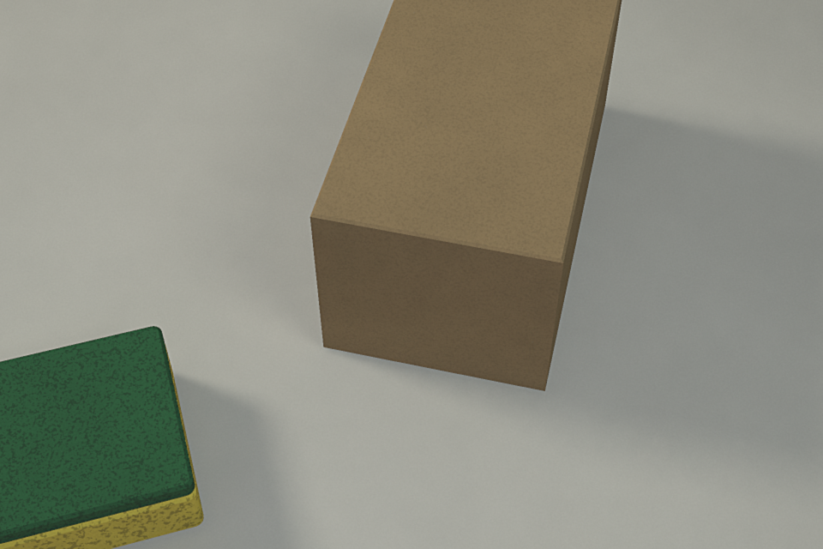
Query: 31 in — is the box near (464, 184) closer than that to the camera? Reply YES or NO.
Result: YES
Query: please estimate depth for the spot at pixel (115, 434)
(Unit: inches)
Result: Roughly 14.6 in
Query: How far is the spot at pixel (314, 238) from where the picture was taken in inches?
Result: Roughly 14.8 in
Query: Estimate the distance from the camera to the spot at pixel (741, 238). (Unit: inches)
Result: Roughly 17.7 in
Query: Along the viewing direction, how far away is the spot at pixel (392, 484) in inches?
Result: Roughly 15.3 in
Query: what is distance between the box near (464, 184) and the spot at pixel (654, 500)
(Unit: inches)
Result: Roughly 4.4 in
